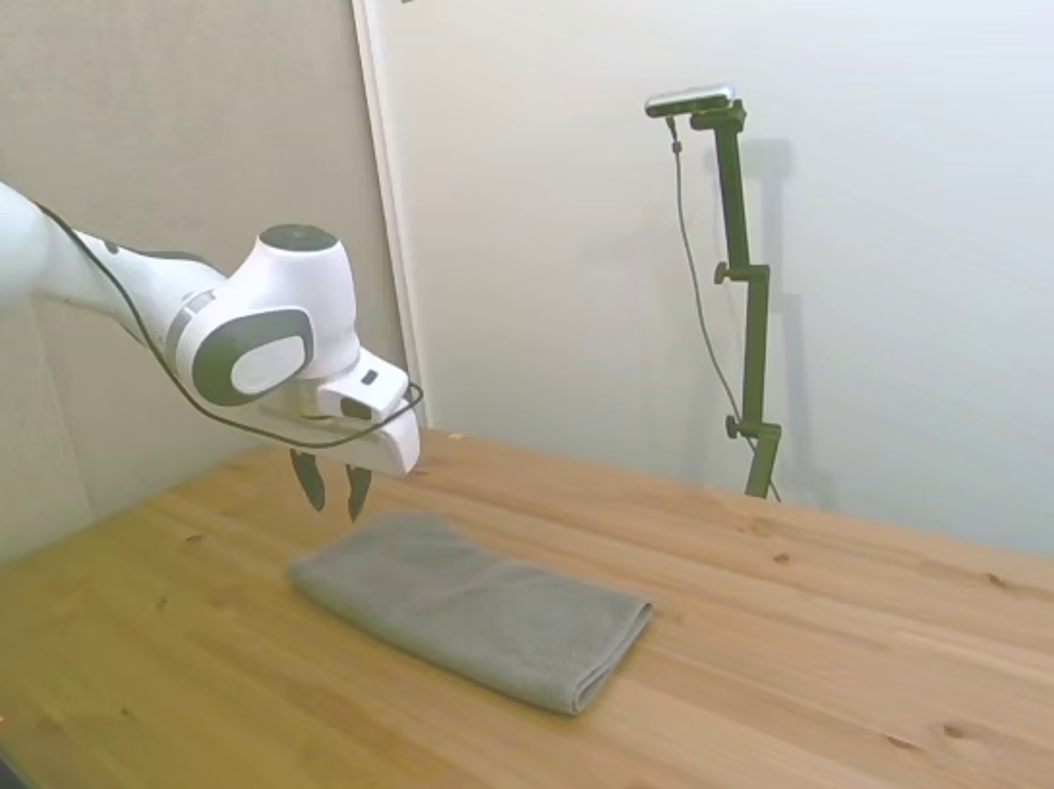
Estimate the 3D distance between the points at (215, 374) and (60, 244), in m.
0.15
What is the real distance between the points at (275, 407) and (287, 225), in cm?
20.5
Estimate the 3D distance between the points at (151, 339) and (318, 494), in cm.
27.7
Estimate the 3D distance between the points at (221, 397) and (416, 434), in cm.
21.3
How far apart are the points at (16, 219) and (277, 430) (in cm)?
38.4
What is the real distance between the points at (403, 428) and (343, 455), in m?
0.08
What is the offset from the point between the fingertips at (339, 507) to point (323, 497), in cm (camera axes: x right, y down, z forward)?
-1.7, -1.2, -0.4
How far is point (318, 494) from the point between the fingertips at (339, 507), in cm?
3.3
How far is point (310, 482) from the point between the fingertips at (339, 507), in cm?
4.9
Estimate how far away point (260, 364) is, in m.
0.63
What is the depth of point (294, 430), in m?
0.79
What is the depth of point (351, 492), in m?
0.82
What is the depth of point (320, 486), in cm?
84.5
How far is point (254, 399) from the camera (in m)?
0.65
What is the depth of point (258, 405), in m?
0.80
